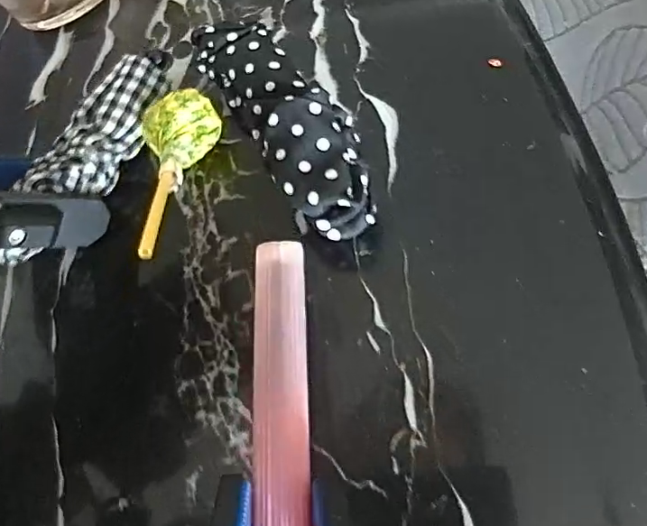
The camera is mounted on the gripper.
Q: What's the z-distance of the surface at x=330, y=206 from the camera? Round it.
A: About 15 centimetres from the camera.
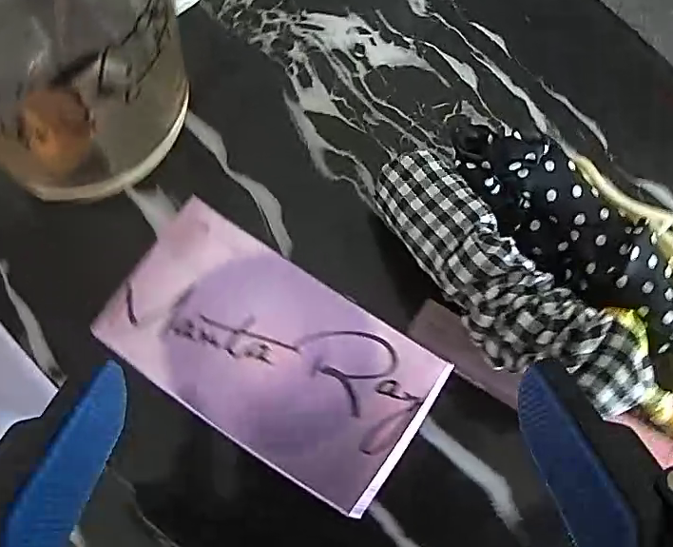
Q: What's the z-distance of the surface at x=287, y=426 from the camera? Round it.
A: About 16 centimetres from the camera.
